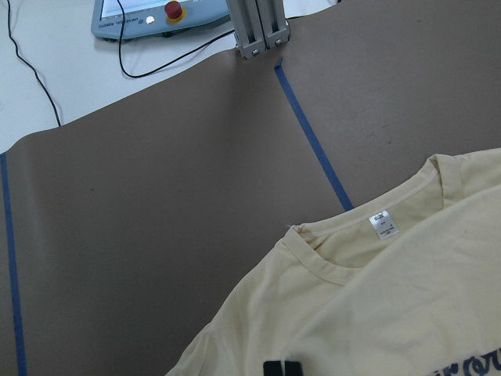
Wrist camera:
[request] What's the range from the camera to the small white label at (381,221)? [inches]
[reply] 14.8in.
[request] Ignore everything else; how wide is the small white label at (381,221)? [inches]
[reply] 0.8in.
[request] What distance is the fabric at (341,301) from the camera at? [inches]
[reply] 12.8in.
